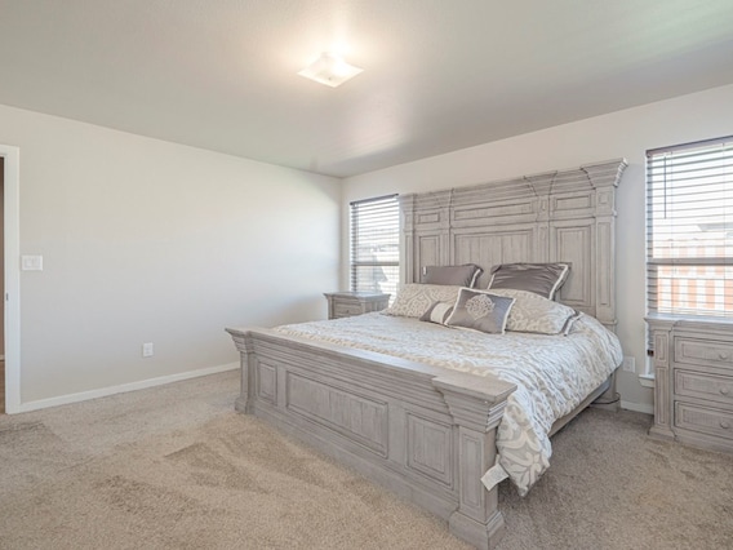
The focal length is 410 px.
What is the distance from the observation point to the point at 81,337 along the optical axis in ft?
10.8

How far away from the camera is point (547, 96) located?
9.44 ft

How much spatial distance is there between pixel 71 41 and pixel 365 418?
8.25ft

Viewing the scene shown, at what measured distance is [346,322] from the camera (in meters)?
3.28

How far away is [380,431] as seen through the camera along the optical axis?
2037 millimetres

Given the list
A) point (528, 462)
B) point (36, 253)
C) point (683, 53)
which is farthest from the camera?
point (36, 253)

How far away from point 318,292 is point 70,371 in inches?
105

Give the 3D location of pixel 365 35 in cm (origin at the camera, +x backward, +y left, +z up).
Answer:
(-210, 1, 123)

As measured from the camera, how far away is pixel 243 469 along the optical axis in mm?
2152

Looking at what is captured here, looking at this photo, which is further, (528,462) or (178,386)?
(178,386)

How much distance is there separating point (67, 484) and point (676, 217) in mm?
4151

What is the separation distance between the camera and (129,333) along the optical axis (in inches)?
140

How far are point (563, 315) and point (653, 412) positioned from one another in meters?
0.88

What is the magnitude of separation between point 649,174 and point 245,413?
11.4 feet

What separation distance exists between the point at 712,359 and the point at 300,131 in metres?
3.30

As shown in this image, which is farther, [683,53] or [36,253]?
[36,253]

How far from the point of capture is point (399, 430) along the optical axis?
1.94 m

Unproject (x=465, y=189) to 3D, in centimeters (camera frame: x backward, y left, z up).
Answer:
(-400, -95, 83)

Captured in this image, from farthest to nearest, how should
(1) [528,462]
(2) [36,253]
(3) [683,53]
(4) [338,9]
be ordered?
(2) [36,253] > (3) [683,53] > (4) [338,9] > (1) [528,462]

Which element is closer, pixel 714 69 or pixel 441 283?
pixel 714 69

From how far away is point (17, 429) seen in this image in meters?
2.66

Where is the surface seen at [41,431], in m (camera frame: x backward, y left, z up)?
(-2.63, 2.16, -1.04)

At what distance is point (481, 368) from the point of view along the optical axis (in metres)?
1.87
